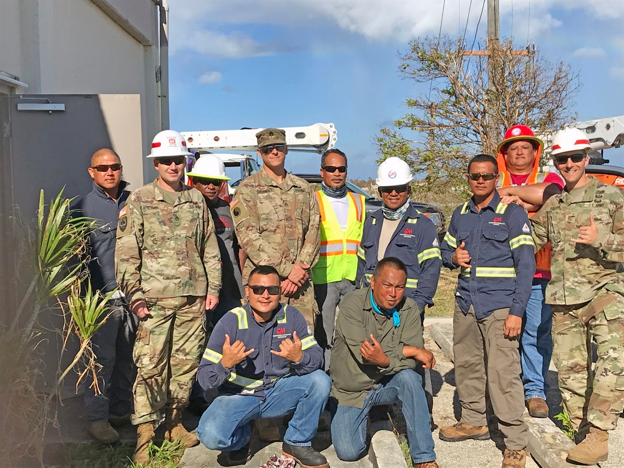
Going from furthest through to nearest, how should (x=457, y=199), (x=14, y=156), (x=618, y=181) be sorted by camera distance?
(x=457, y=199)
(x=618, y=181)
(x=14, y=156)

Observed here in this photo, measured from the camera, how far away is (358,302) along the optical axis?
4.08 meters

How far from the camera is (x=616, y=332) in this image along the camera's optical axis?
3.87 meters

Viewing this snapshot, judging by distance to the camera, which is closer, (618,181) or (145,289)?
(145,289)

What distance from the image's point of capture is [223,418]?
3.72 meters

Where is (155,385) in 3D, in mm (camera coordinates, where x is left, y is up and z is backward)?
(1091, -1056, -3982)

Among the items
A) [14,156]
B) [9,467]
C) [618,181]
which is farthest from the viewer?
[618,181]

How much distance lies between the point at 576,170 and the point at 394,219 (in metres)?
1.36

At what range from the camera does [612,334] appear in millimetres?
3879

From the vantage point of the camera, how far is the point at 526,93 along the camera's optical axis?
1249 centimetres

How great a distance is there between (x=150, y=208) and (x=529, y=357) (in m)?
3.29

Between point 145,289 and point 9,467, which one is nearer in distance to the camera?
point 9,467

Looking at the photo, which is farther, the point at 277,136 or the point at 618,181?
the point at 618,181

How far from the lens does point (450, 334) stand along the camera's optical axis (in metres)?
6.79

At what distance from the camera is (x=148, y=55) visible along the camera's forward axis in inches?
346

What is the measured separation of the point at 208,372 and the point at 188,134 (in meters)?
9.81

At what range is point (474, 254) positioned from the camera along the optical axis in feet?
13.7

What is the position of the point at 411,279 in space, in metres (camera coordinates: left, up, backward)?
(-0.77, -0.35, -4.39)

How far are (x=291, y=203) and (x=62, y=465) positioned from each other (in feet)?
8.07

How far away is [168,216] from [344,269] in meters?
1.51

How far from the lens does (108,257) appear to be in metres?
4.32

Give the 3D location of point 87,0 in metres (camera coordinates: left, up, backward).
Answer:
(2.59, 2.69, -6.57)

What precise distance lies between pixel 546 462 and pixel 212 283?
267cm
